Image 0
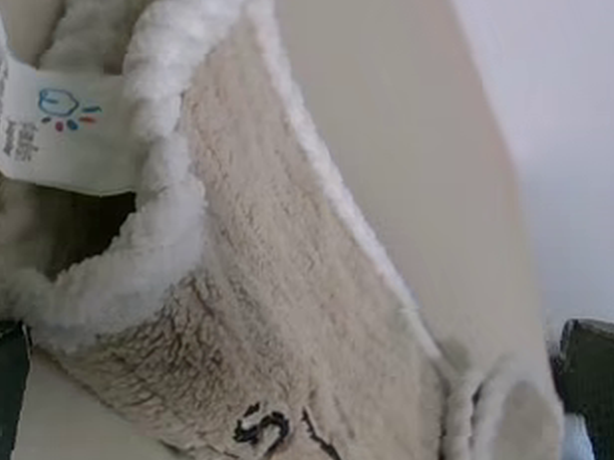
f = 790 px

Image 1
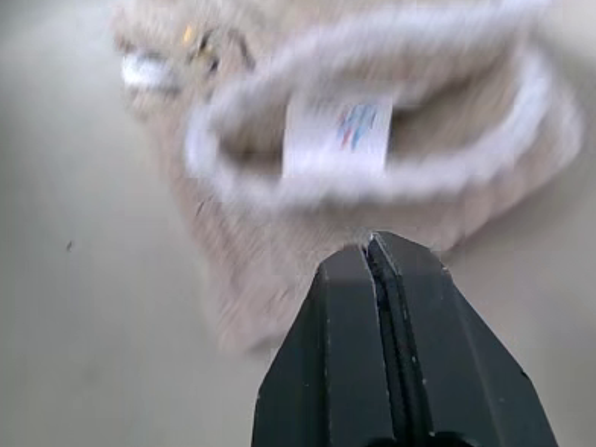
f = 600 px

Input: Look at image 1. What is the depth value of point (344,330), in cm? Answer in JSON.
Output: {"value_cm": 6.8}
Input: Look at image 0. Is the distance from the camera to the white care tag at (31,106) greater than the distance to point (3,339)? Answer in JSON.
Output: {"value": true}
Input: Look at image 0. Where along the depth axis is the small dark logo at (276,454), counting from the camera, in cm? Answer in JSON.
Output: {"value_cm": 14.0}
